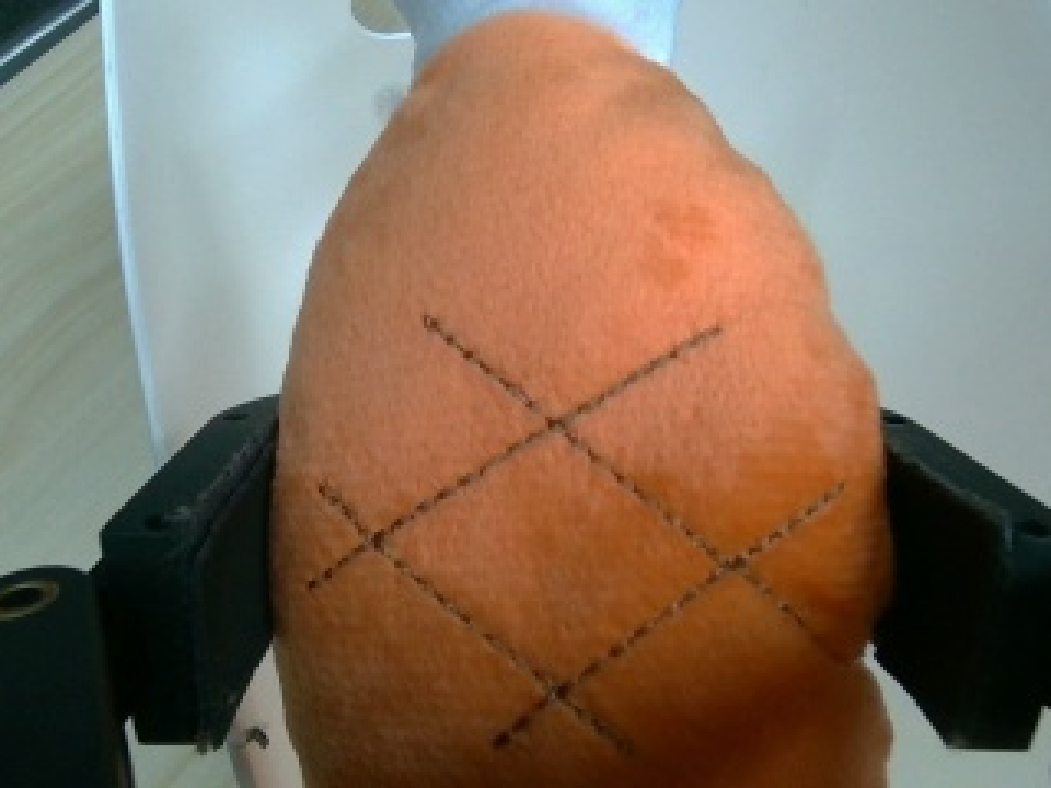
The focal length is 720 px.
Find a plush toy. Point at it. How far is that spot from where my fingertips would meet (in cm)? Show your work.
Where the fingertips would meet: at (550, 441), depth ≈ 11.4 cm
Plush toy: at (582, 549), depth ≈ 6.8 cm
Ahead = object depth - fingertip depth = 6.8 - 11.4 = -4.6 cm
Right of the fingertips ≈ -0.1 cm
Down from the fingertips ≈ 0.7 cm
Total distance = √(ahead² + right² + down²) = √((-4.6)² + (-0.1)² + 0.7²) = 4.7 cm
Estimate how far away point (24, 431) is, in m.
0.245
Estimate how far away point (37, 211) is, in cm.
26.6
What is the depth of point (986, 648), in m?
0.067
